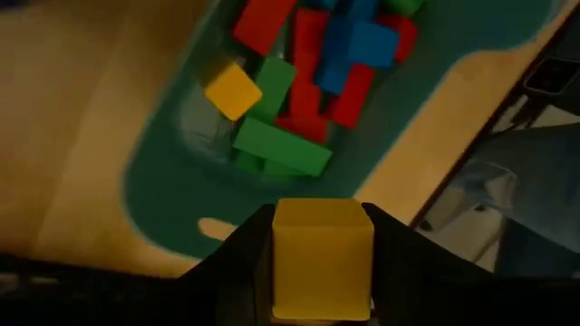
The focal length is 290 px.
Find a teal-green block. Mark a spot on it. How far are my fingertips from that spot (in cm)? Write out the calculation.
Where the fingertips would meet: at (319, 217), depth ≈ 11.0 cm
Teal-green block: at (266, 141), depth ≈ 23.6 cm
Ahead = object depth − fingertip depth = 23.6 − 11.0 = 12.6 cm
Right of the fingertips ≈ -3.0 cm
Down from the fingertips ≈ -3.8 cm
Straight-line distance = √(ahead² + right² + down²) = √(12.6² + (-3.0)² + (-3.8)²) = 13.5 cm
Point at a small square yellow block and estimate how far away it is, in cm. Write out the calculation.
Location: (232, 91)
Opposite edges: (213, 104), (245, 74)
Span in pixels = √((245 − 213)² + (104 − 74)²) = 44 px
Physical span ≈ 2.6 cm
Distance from the camera = focal length × physical span ÷ span in pixels = 290 × 2.6 ÷ 44 = 17.1 cm
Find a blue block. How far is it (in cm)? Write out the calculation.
Location: (333, 71)
Opposite edges: (317, 70), (346, 79)
Span in pixels = √((346 − 317)² + (79 − 70)²) = 30 px
Physical span ≈ 2.5 cm
Distance from the camera = focal length × physical span ÷ span in pixels = 290 × 2.5 ÷ 30 = 24.2 cm
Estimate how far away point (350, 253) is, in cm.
7.9
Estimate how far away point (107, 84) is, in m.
0.220
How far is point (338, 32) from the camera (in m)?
0.216
